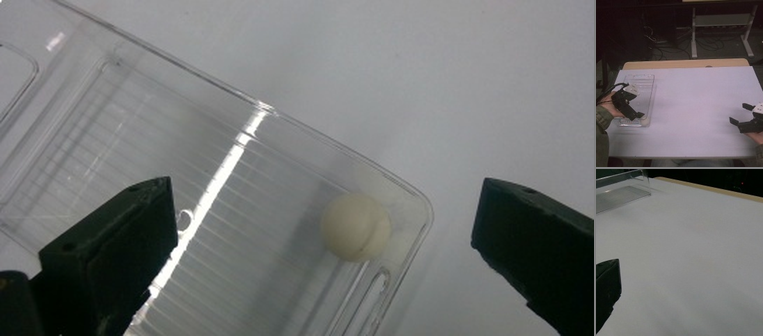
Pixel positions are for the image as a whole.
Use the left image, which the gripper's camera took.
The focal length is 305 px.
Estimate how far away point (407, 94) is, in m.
0.22
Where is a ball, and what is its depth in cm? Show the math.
Location: (354, 227)
Opposite edges: (329, 207), (383, 248)
Span in the image = sqrt((383 - 329)**2 + (248 - 207)**2) = 68 px
Physical span ~ 3.8 cm
Depth = focal length * physical span / span in the image = 305 * 3.8 / 68 = 17.0 cm
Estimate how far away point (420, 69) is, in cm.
22.5
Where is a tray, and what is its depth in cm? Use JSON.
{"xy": [161, 140], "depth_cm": 23.1}
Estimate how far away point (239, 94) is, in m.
0.23
